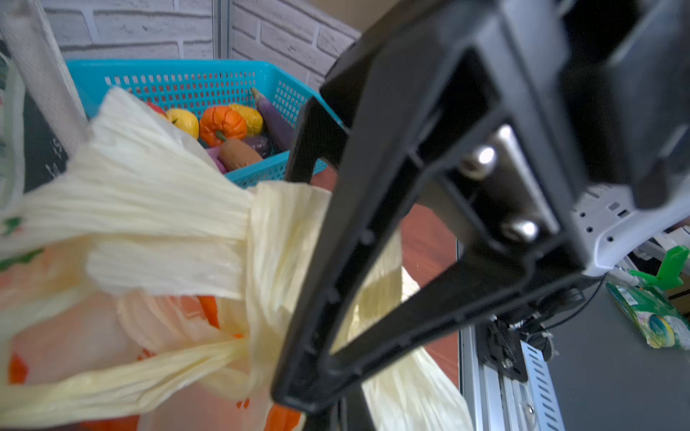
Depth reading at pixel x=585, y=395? 36.3 cm.
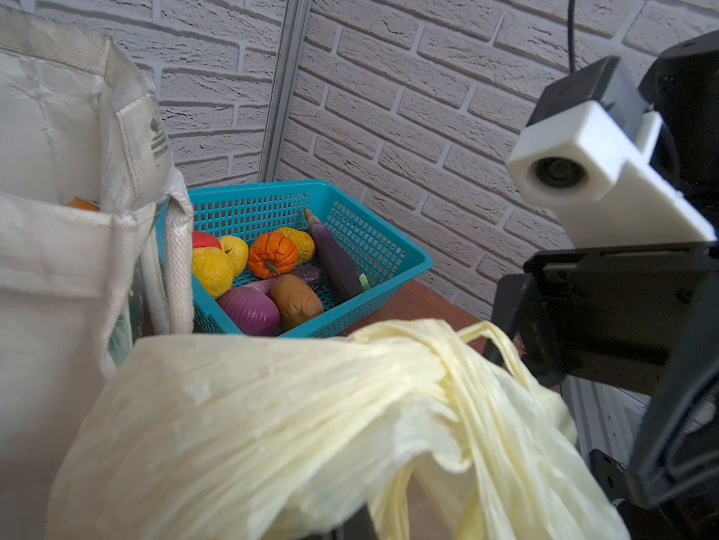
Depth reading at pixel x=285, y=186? 53.9 cm.
